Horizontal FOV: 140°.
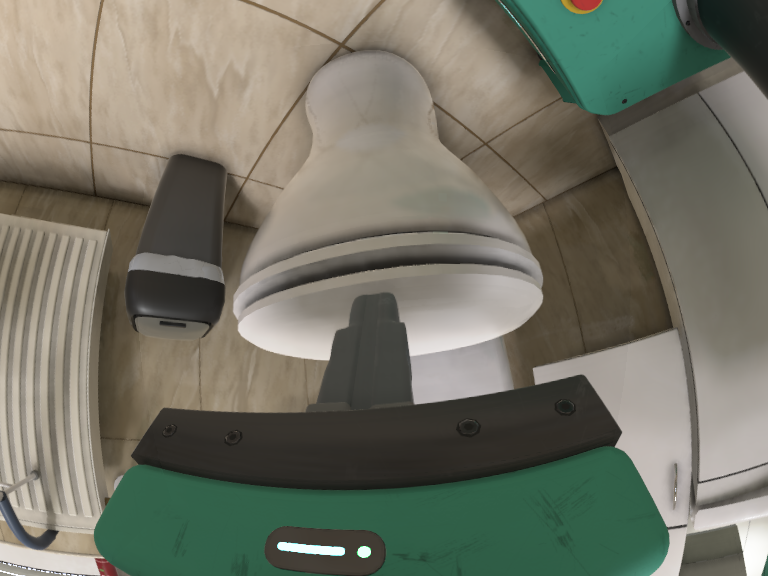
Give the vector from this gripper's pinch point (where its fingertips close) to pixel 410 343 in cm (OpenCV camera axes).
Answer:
(3.7, 5.8, 23.7)

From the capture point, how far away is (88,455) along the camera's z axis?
1.037ft

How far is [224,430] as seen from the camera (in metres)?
0.061

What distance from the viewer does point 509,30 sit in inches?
14.50

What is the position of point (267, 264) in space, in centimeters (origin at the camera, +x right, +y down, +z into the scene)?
(-9.3, -1.9, 23.8)

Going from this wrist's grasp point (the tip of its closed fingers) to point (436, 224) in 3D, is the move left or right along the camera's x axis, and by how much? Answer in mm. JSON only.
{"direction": "right", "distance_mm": 40}

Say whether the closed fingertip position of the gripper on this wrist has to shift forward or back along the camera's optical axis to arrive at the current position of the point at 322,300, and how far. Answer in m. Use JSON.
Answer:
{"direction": "forward", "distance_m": 0.055}

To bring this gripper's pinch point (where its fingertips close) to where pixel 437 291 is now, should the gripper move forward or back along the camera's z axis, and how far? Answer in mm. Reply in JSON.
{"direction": "forward", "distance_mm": 55}

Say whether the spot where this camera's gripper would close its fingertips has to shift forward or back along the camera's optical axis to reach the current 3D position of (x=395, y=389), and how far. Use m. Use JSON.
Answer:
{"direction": "back", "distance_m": 0.066}

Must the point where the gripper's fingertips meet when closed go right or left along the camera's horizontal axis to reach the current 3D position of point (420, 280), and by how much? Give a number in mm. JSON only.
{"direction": "right", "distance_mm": 26}

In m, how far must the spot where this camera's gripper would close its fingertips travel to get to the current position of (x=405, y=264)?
0.066

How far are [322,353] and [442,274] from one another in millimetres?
257

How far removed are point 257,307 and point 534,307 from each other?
26.8cm

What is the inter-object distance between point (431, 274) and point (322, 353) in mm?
255

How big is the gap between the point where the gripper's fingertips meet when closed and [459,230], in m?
0.102

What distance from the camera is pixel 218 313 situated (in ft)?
1.668

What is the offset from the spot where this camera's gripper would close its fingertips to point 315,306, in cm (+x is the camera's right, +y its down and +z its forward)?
(-4.3, 0.1, 5.9)

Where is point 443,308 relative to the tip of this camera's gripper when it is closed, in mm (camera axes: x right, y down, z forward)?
(50, 5, 90)

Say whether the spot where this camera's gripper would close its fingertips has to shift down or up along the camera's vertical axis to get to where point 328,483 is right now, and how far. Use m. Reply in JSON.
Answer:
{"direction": "down", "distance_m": 0.023}

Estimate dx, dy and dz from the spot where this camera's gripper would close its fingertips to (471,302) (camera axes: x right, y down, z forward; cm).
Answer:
(7.2, 0.0, 8.7)
